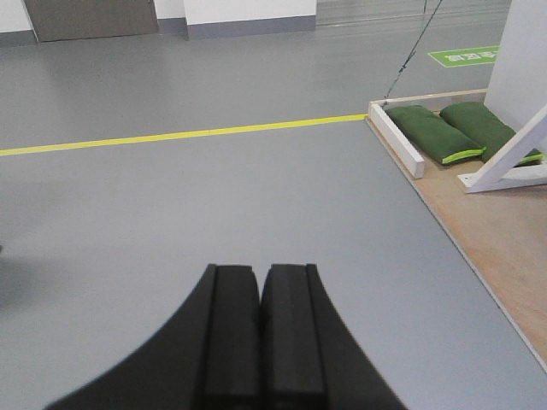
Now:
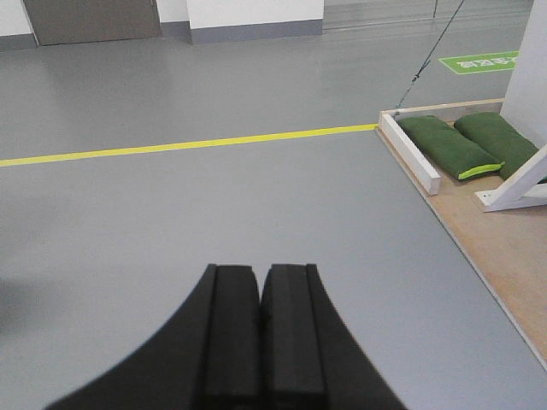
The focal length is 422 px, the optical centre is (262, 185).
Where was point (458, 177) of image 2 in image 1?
[442, 161]
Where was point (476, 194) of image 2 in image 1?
[458, 177]
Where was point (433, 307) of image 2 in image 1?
[415, 278]
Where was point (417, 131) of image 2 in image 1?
[404, 120]
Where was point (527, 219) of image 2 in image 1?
[506, 199]
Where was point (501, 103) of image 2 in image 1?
[484, 93]
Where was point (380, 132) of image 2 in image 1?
[369, 121]
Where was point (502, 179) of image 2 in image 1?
[483, 163]
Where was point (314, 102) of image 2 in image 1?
[306, 94]
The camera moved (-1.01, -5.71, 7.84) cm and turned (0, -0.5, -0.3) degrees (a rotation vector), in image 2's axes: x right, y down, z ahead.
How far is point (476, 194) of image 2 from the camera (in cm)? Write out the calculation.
Same point in image 1: (458, 177)
Lens distortion: small
Corrected for the turn = (458, 177) rotated by (0, 0.5, 0.3) degrees = (463, 178)
Shift in y = 178 - 194 = -16 px
Pixels from centre = 178 - 185 = -7 px
Depth = (focal length * move down - pixels from centre * move ahead) / shift = (422 * (-5.71) - (-7) * 7.84) / (-16) = (-2409.62 - (-54.88)) / (-16) = -2354.74 / (-16) = 147.2 cm
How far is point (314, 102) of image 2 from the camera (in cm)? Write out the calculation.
Same point in image 1: (306, 94)
Lens distortion: small
Corrected for the turn = (306, 94) rotated by (0, 0.5, 0.3) degrees = (310, 94)
Shift in y = 94 - 102 = -8 px, too small to triangulate
Depth by eye ~ 223.9 cm
